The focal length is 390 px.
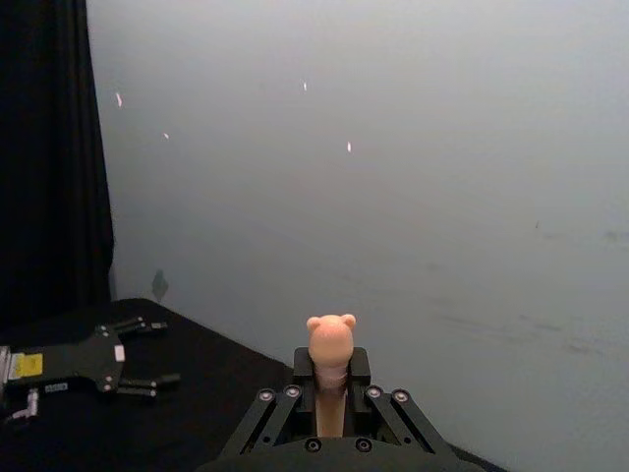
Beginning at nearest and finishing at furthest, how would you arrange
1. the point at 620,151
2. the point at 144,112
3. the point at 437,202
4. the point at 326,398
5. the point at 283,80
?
the point at 326,398 → the point at 620,151 → the point at 437,202 → the point at 283,80 → the point at 144,112

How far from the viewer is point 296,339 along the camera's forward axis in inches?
24.88

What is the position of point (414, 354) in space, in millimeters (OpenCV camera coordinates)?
(134, 155, 506)

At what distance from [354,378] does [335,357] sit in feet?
0.03

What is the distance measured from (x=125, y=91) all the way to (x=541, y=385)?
92.2 centimetres

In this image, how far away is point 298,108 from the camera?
0.56m

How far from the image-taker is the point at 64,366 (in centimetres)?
37.2

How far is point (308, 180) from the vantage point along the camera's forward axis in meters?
0.57

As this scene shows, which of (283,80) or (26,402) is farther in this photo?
(283,80)

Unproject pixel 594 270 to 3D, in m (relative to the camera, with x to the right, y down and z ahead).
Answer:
(0.274, 0.034, 0.373)

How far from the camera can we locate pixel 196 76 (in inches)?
27.34

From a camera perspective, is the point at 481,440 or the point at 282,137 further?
the point at 282,137

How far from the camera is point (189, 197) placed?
29.73 inches

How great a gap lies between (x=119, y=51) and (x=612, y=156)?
35.83 inches

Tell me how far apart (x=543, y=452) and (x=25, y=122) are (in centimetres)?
110.3

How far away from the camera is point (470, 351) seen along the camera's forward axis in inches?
18.08

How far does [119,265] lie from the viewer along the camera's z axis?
97.4 centimetres

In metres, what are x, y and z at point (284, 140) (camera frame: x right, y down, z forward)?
(-0.042, -0.146, 0.590)

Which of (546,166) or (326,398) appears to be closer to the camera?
(326,398)

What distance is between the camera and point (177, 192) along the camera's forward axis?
77.8cm

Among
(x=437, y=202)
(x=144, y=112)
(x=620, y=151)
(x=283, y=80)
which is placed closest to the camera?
(x=620, y=151)

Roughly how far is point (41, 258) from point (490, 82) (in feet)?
3.27

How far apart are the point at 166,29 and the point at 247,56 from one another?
0.23 meters
